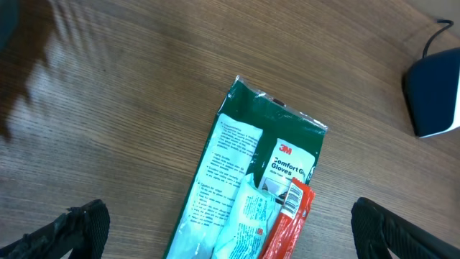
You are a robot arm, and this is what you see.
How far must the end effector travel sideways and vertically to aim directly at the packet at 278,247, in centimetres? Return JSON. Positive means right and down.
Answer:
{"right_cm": 4.5, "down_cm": 11.9}
